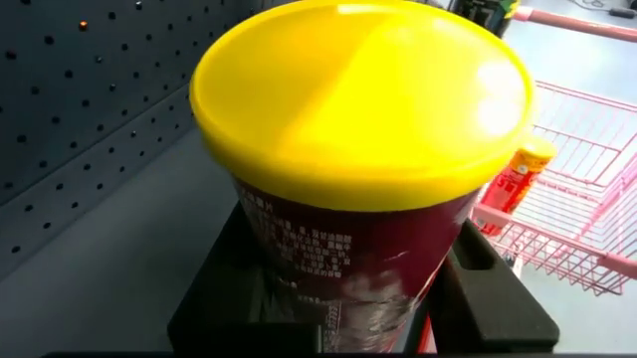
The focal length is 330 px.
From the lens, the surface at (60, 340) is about 9 in away.
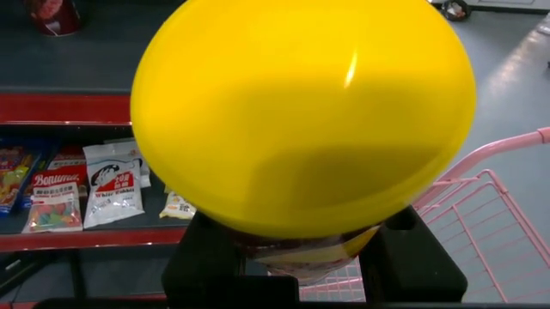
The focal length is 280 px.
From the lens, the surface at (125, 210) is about 28 in away.
